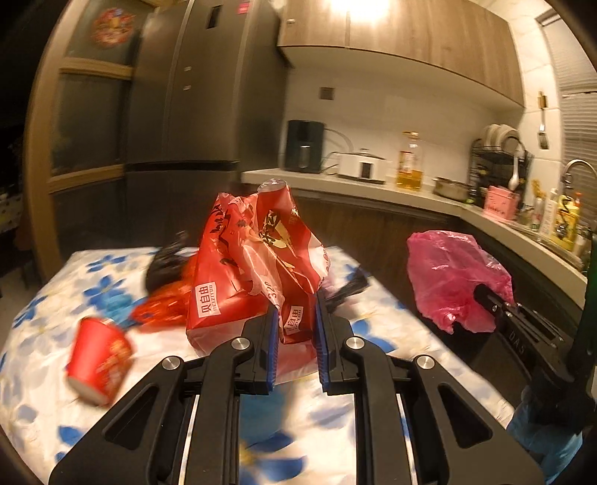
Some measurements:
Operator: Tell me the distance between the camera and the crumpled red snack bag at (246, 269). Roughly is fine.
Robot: 124 millimetres
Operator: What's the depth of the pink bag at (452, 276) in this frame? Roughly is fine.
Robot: 181 millimetres
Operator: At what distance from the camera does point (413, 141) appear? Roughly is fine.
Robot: 1083 millimetres
